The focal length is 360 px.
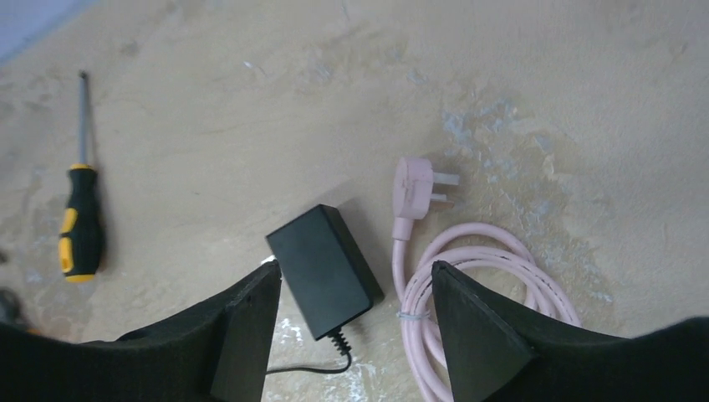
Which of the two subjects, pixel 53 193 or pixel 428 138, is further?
pixel 53 193

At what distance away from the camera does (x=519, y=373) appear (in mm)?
69

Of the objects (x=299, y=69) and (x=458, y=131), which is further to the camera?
(x=299, y=69)

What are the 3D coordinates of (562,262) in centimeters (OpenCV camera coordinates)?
(11.5, 3.2, 20.6)

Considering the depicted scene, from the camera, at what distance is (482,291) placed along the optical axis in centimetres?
10.5

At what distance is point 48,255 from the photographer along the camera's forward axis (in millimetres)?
345

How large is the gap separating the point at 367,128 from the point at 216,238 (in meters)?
0.145

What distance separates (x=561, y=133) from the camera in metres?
0.212

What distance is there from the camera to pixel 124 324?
30.6 cm

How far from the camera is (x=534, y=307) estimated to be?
7.91 inches

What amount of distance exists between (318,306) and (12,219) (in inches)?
14.52

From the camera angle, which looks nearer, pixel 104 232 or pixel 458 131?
pixel 458 131

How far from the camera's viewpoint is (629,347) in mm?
43

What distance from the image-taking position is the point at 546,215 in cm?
21.1

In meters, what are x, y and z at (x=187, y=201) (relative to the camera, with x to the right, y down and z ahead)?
(-0.142, -0.004, 0.296)

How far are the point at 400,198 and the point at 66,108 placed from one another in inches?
14.10

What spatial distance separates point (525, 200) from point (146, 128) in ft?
1.023

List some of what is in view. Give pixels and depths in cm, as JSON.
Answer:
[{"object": "black rectangular plug adapter", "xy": [326, 270], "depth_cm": 21.4}]
